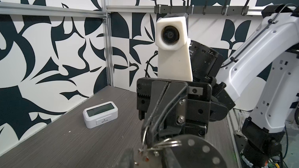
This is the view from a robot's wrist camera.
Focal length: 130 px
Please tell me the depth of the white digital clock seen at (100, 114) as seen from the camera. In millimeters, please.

about 549 mm

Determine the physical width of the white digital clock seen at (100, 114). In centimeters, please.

about 8.4 cm

